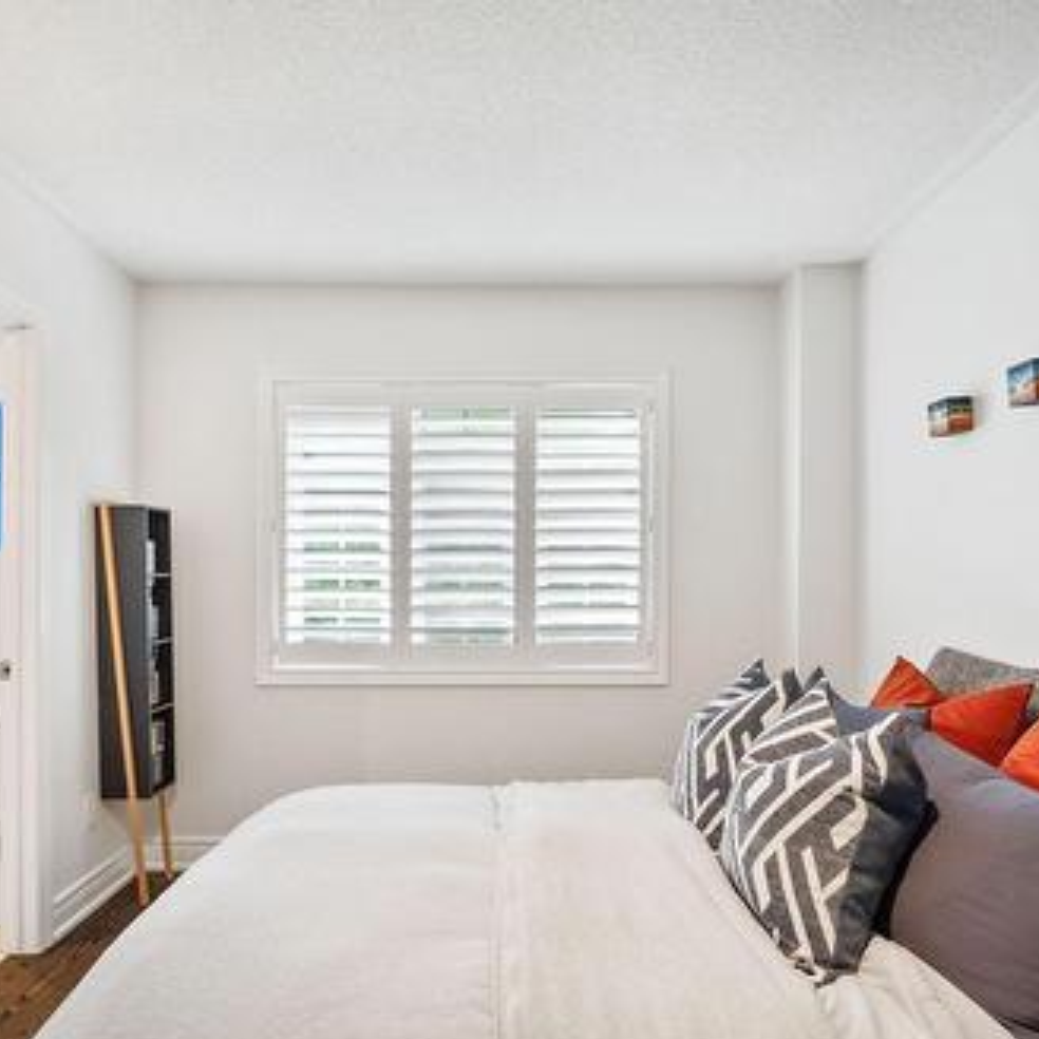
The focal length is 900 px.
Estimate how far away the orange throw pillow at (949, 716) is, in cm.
208.0
